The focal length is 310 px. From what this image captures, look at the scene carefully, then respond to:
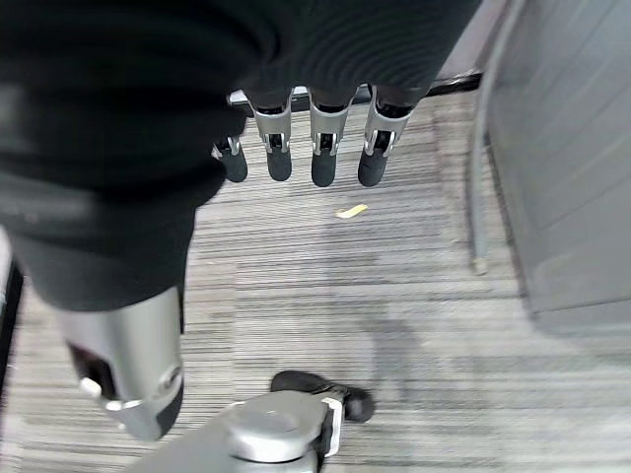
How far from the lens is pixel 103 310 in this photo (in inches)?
2.58

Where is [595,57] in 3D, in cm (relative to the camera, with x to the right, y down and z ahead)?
(36.7, -24.3, 37.7)

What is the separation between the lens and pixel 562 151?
17.58 inches

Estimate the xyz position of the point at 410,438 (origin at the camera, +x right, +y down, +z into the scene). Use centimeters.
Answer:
(19.8, 33.3, 55.7)

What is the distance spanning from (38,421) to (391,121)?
919 mm

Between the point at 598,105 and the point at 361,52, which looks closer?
the point at 361,52

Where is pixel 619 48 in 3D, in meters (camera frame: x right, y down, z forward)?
(0.366, -0.233, 0.342)

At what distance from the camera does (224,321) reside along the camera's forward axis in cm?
64.9

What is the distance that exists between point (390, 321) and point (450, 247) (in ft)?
0.616

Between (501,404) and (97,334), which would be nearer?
(97,334)

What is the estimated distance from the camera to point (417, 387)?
0.564 m

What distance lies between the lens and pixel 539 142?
19.42 inches

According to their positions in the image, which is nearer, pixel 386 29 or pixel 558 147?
pixel 386 29

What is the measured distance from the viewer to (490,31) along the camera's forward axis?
0.580m

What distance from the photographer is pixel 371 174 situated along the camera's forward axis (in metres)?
0.188

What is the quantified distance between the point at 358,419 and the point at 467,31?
2.394 ft

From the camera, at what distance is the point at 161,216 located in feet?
0.206

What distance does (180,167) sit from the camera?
0.063 m

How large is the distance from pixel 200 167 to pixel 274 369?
59.5 cm

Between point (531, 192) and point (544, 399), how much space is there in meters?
0.360

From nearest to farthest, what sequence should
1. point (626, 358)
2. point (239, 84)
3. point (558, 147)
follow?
point (239, 84) → point (558, 147) → point (626, 358)

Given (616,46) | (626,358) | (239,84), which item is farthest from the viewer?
(626,358)

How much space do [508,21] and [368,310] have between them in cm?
56.3
